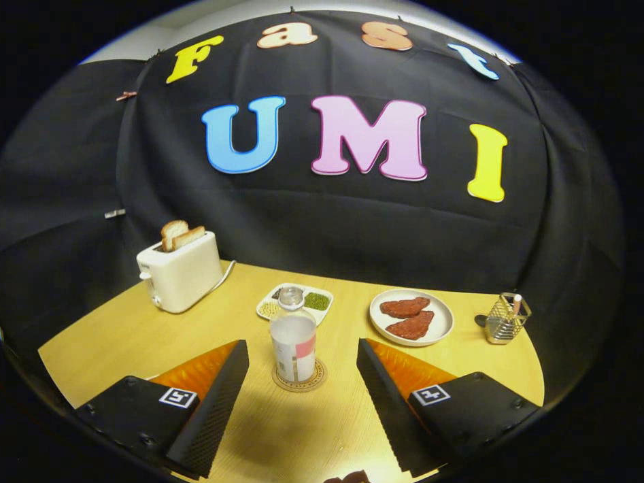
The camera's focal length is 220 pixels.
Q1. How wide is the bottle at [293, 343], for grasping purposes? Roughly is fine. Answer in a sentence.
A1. To grasp the bottle at [293, 343], the gripper must open about 52 mm.

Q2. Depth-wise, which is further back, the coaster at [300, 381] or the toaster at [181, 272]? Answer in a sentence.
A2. As for the coaster at [300, 381] and the toaster at [181, 272], the farther away is the toaster.

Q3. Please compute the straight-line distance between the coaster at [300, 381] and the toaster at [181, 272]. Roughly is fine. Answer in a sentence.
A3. The toaster at [181, 272] lies at a distance from the coaster at [300, 381] of about 384 mm.

